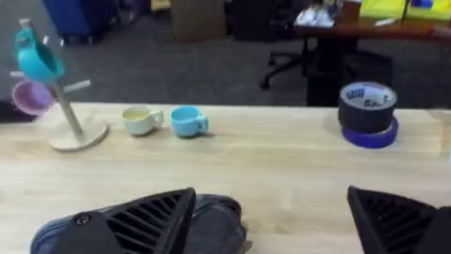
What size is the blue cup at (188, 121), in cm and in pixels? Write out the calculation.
Actual size ~ 6.3 cm
Endpoints: (171, 121), (207, 121)
Size in the image = 207 - 171 = 36 px
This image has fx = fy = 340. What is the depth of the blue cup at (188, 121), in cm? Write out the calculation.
Depth = focal length * actual size / size in the image = 340 * 6.3 / 36 = 59.5 cm
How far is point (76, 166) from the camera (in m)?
0.57
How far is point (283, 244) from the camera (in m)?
0.45
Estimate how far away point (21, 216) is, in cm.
49.1
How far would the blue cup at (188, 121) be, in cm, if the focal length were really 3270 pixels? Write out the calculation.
Depth = focal length * actual size / size in the image = 3270 * 6.3 / 36 = 572.2 cm
